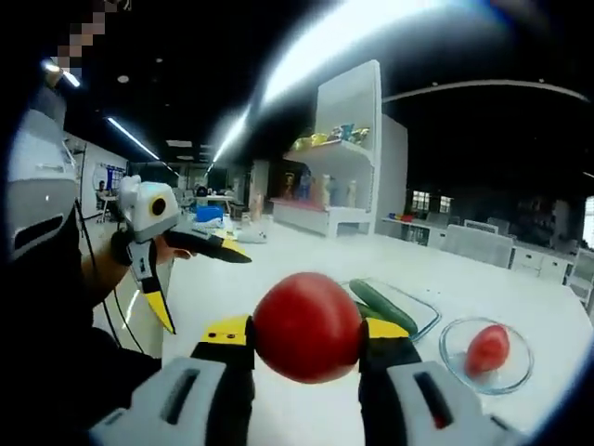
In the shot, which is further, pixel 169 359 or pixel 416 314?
pixel 416 314

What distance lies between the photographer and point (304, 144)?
4.496 feet

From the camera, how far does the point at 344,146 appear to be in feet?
3.371

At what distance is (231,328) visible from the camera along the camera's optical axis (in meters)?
0.081

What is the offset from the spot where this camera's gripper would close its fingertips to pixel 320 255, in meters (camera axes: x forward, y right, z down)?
(0.616, 0.040, 0.064)

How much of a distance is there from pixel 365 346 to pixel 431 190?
154.33 inches

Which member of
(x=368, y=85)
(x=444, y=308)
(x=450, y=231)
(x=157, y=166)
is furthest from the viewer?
(x=157, y=166)

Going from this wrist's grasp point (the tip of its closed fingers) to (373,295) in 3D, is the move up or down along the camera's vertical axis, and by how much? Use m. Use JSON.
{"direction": "down", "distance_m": 0.074}

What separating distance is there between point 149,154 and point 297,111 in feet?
17.626

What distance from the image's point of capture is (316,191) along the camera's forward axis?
4.072 feet

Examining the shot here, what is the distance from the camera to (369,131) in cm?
117.4

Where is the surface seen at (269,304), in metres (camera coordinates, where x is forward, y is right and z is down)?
(0.093, -0.019, 0.041)

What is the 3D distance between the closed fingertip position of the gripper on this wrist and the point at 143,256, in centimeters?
22.2

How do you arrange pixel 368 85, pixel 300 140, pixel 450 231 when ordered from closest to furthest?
pixel 450 231 < pixel 368 85 < pixel 300 140

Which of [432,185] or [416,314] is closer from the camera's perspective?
[416,314]

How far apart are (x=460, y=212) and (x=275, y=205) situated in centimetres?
316.3

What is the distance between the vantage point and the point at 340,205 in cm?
132.8

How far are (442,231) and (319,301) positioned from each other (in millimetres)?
2546

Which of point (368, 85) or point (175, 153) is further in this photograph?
point (175, 153)

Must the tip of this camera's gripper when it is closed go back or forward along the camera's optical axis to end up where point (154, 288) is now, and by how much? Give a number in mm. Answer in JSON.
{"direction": "forward", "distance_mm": 31}

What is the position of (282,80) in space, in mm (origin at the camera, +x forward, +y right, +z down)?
(2196, -346, -2018)

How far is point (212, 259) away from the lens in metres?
0.563

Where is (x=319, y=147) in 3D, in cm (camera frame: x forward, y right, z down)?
(114.9, 7.8, -47.6)

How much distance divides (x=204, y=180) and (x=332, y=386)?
7.206m

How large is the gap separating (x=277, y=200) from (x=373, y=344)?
1462 mm

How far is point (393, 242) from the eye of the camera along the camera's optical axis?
1083 millimetres

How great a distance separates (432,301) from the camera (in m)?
0.386
